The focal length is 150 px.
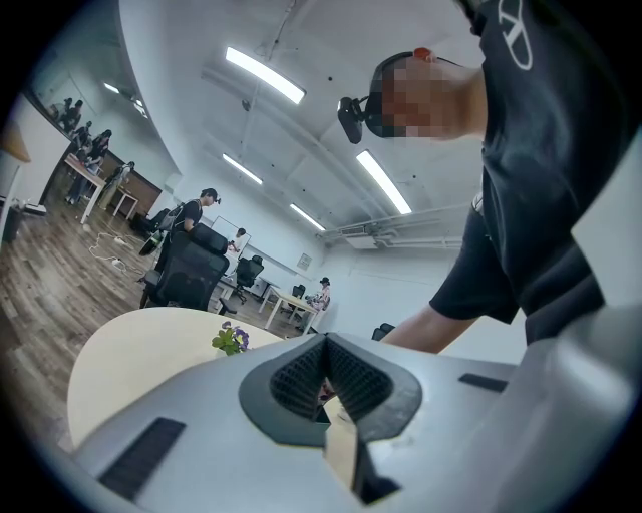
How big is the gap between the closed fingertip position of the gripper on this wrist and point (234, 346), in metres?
0.445

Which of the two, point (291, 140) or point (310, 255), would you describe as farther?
point (310, 255)

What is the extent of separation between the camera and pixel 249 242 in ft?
15.228

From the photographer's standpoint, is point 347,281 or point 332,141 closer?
point 332,141

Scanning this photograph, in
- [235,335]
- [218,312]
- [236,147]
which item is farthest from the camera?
[236,147]

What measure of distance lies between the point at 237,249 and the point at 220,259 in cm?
316.2

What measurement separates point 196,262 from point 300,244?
468.8 cm

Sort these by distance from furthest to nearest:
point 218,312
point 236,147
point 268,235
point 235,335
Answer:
point 268,235, point 236,147, point 218,312, point 235,335

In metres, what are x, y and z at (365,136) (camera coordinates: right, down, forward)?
(0.760, -2.136, 2.193)

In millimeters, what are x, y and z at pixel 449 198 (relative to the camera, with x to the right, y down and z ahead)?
(2524, -1167, 2362)

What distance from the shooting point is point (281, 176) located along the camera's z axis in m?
3.974

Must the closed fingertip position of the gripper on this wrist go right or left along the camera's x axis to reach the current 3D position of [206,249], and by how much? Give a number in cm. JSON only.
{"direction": "left", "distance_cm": 99.3}

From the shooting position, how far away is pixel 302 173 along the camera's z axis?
3.649m

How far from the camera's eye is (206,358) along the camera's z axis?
0.371 meters

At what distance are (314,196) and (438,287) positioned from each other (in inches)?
155.19

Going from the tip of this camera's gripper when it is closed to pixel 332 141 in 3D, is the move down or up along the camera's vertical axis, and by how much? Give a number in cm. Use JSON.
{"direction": "up", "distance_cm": 233.5}

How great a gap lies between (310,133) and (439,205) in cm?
307.2

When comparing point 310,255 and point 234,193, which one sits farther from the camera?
point 310,255

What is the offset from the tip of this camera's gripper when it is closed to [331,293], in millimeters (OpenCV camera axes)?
(276, 1070, 4561)

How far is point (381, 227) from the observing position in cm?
369.2

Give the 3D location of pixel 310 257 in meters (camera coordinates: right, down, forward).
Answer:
(-0.475, -0.019, 5.924)

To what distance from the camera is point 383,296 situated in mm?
3299

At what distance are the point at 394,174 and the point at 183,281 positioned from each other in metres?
3.554

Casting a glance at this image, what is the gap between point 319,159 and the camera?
109.15 inches

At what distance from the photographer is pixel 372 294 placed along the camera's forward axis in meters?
3.550

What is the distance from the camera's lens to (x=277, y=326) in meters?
3.350

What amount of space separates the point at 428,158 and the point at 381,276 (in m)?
2.723
